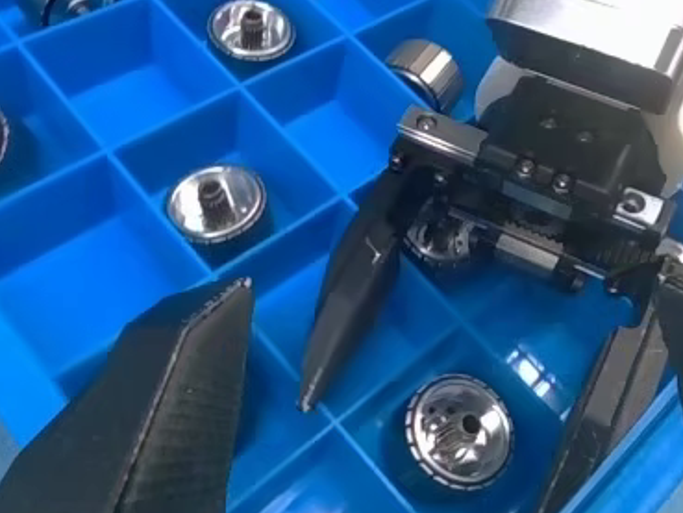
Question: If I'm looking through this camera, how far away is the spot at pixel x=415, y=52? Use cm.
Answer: ~27.6 cm.

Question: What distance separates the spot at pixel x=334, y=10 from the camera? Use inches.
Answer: ~12.6 in.

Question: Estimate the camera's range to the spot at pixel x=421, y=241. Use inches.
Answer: ~9.3 in.

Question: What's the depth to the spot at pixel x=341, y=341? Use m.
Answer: ~0.204 m.

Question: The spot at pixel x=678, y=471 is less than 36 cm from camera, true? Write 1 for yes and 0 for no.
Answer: 1

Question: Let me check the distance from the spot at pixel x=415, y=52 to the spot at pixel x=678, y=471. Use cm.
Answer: ~17.3 cm.

